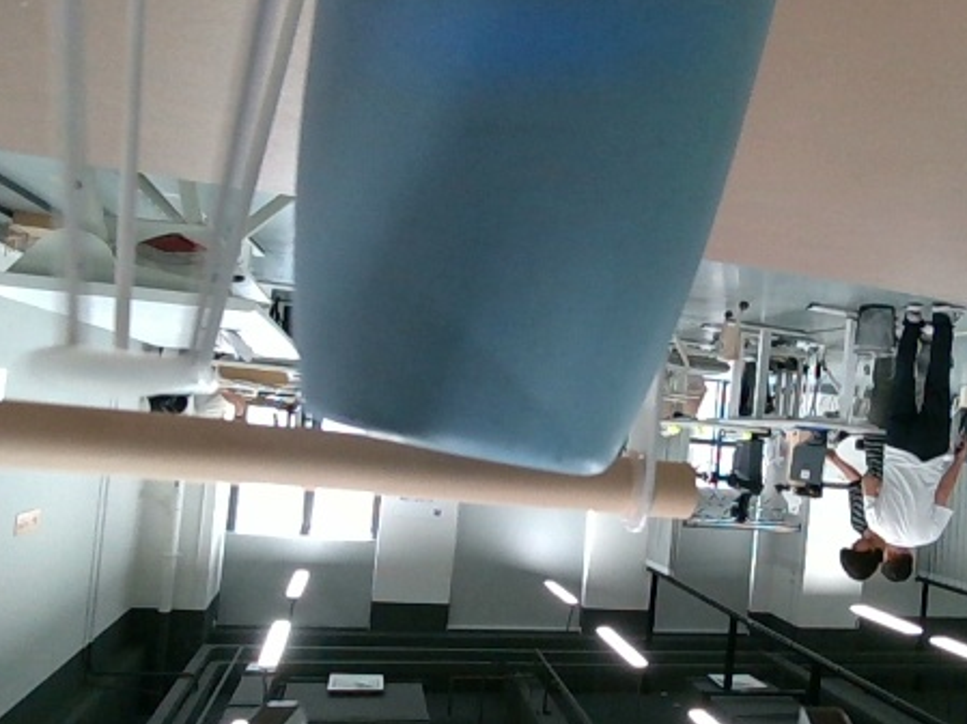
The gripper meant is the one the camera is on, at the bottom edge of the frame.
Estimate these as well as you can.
what depth is the wooden dowel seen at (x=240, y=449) at
~16.9 centimetres
Sideways and up-down adjustment to point the claw at the wooden dowel?
left by 6.5 centimetres / up by 5.3 centimetres
